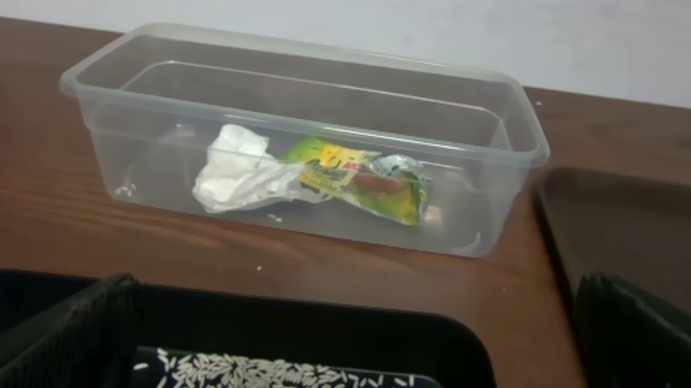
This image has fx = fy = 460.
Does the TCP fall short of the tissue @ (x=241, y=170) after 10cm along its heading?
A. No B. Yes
B

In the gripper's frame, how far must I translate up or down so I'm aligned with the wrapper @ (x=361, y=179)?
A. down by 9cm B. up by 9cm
A

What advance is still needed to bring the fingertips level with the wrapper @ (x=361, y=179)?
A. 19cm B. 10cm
A

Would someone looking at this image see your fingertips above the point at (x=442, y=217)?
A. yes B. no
B

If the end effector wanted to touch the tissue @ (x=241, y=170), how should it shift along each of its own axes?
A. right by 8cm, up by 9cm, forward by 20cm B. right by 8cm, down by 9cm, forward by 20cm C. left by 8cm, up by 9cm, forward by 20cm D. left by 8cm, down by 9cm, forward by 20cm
D

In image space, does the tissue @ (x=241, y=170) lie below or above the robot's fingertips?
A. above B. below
A

